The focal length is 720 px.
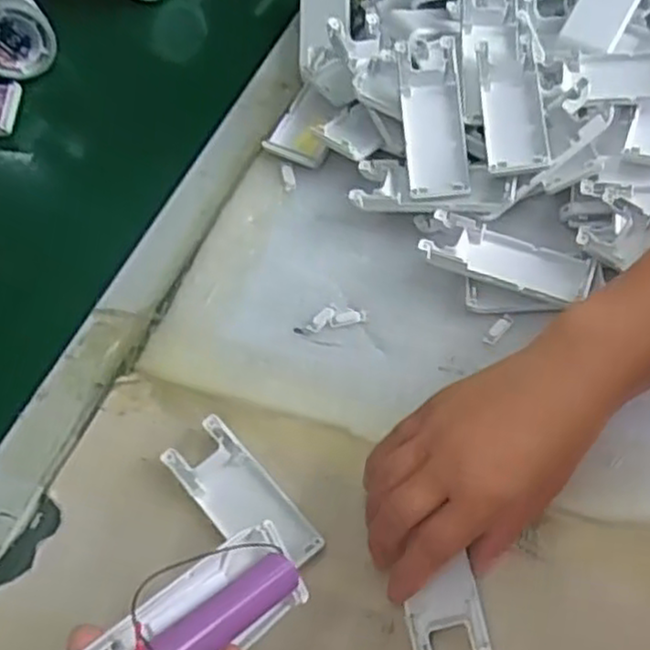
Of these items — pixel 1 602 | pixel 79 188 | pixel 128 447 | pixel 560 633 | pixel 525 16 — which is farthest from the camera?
pixel 79 188

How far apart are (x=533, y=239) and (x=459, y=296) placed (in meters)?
0.060

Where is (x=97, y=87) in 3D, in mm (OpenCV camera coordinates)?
(-176, -186, 675)

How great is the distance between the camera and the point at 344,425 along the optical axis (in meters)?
0.422

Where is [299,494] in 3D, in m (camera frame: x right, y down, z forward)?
(-0.013, 0.096, 0.402)

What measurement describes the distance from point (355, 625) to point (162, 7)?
549 mm

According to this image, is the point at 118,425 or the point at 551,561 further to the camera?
the point at 118,425

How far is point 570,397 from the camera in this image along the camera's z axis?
12.57 inches

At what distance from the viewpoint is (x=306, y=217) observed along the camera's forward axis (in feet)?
1.660

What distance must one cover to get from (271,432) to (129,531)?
94 millimetres

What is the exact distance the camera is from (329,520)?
0.390 meters

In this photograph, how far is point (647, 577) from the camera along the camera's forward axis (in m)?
0.336

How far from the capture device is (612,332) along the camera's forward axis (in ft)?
1.047

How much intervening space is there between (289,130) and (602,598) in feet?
1.201

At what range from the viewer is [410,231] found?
0.480 metres

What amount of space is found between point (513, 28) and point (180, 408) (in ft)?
1.087

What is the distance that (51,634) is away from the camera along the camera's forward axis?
388 millimetres

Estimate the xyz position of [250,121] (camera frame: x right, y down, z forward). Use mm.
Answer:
(-47, -141, 568)

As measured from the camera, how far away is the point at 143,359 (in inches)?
18.44

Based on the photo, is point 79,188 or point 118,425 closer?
point 118,425

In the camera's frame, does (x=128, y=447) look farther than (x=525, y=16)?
No

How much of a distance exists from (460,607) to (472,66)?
0.346 m

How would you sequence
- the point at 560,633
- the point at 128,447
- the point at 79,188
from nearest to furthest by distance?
the point at 560,633
the point at 128,447
the point at 79,188
